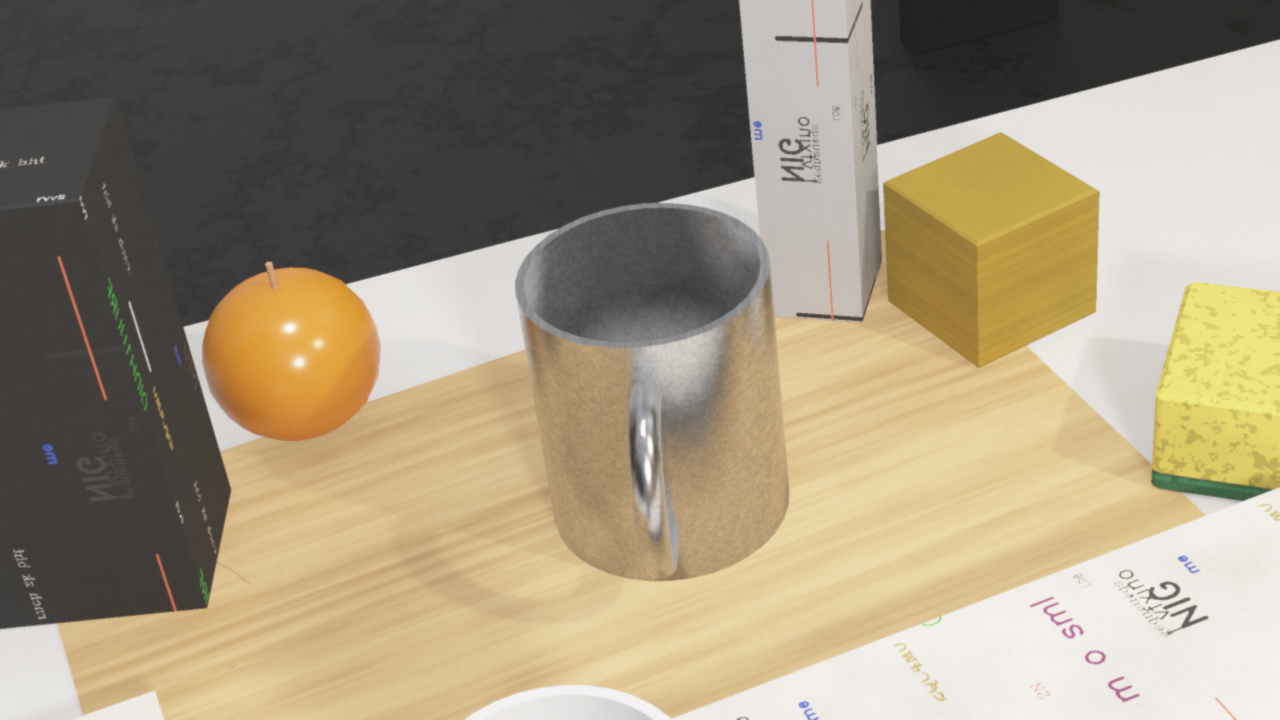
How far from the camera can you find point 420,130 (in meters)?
2.230

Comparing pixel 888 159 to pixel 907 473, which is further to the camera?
pixel 888 159

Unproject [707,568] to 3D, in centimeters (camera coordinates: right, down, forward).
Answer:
(2.2, 6.9, 67.7)

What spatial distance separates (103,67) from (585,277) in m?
1.876

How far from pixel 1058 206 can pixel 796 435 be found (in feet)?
0.408

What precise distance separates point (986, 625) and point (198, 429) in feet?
0.904

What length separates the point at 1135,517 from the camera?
679mm

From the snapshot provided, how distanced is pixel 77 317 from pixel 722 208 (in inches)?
12.61

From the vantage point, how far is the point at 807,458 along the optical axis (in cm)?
72.1

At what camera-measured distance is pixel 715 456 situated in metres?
0.652

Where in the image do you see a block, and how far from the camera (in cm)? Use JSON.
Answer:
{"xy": [991, 247], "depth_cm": 72.3}

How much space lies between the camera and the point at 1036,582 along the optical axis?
2.063 ft

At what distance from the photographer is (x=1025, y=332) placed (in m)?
0.755

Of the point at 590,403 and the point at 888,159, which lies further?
the point at 888,159

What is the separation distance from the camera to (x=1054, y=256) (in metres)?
0.743

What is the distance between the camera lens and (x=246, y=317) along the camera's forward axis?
28.69 inches

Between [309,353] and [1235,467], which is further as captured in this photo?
[309,353]

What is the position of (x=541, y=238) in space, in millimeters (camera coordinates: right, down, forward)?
(-41, -51, 857)
